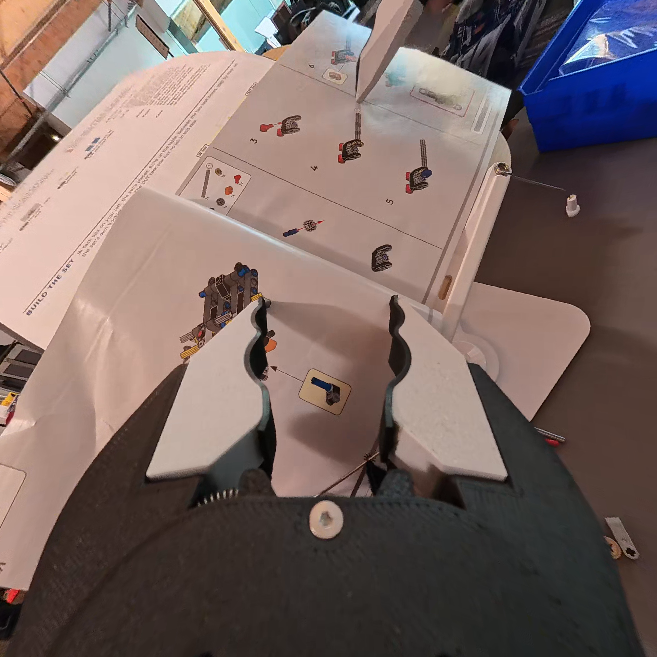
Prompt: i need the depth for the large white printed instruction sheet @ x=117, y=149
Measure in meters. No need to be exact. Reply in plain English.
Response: Along the camera's viewing axis, the large white printed instruction sheet @ x=117, y=149 is 0.23 m out.

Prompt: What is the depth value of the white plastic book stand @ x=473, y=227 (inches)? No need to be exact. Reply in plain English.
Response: The white plastic book stand @ x=473, y=227 sits 7 in from the camera.

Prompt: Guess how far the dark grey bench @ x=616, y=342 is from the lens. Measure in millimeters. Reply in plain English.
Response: The dark grey bench @ x=616, y=342 appears at a camera distance of 252 mm.

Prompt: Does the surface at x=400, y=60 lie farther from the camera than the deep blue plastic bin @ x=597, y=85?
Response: No

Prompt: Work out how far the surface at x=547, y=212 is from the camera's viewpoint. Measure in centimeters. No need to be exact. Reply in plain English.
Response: The camera sees the surface at x=547, y=212 at a depth of 36 cm.

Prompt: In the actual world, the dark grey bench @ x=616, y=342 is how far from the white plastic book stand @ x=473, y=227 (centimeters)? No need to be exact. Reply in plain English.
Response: Straight-line distance, the dark grey bench @ x=616, y=342 to the white plastic book stand @ x=473, y=227: 20 cm.

